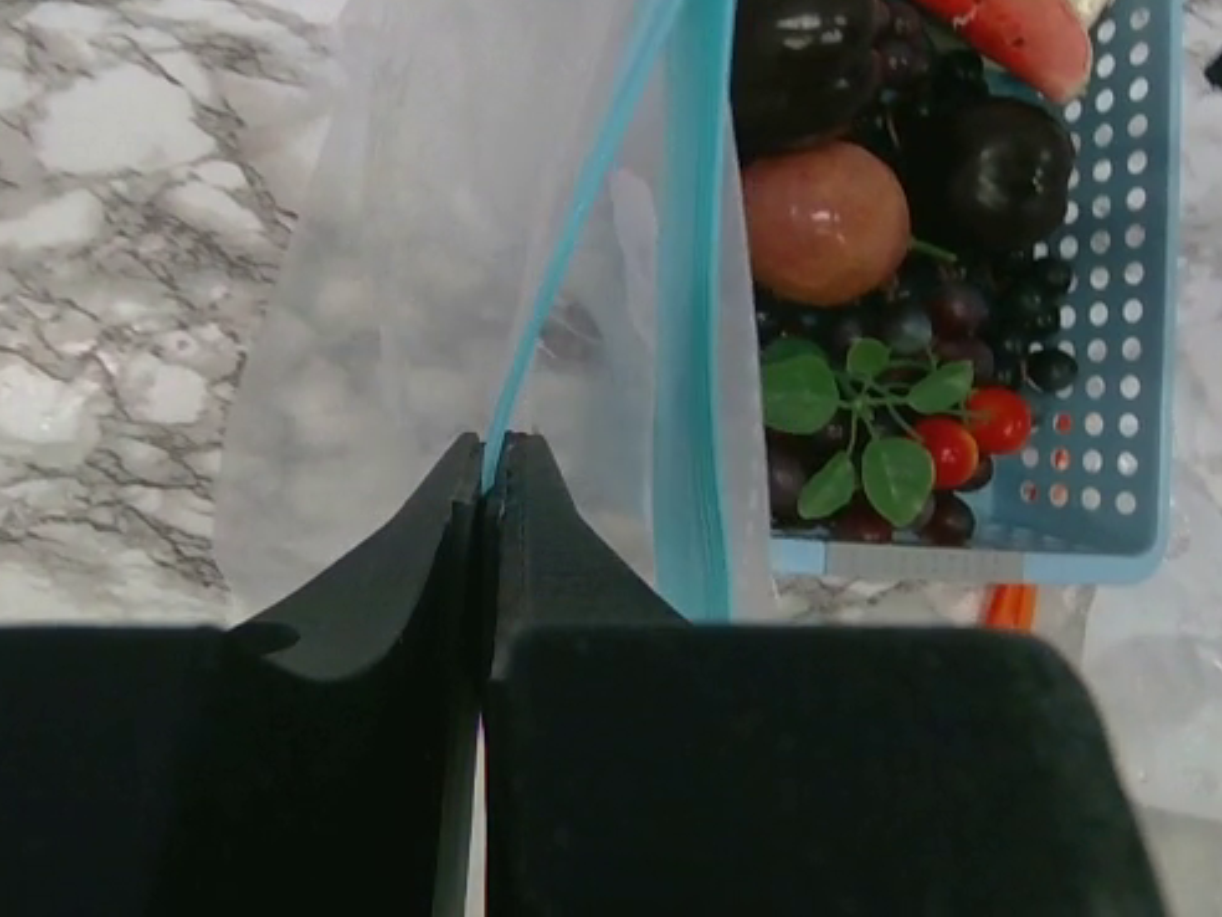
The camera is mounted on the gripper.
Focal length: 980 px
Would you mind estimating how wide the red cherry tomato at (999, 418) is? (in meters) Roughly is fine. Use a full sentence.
The red cherry tomato at (999, 418) measures 0.02 m across.
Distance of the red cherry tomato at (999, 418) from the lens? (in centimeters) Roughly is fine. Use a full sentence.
Seen from the camera, the red cherry tomato at (999, 418) lies at a depth of 34 cm.
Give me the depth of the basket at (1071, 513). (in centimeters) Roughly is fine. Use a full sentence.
The basket at (1071, 513) lies at roughly 39 cm from the camera.
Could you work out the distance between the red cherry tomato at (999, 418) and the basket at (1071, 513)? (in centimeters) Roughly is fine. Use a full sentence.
The red cherry tomato at (999, 418) and the basket at (1071, 513) are 8 cm apart.
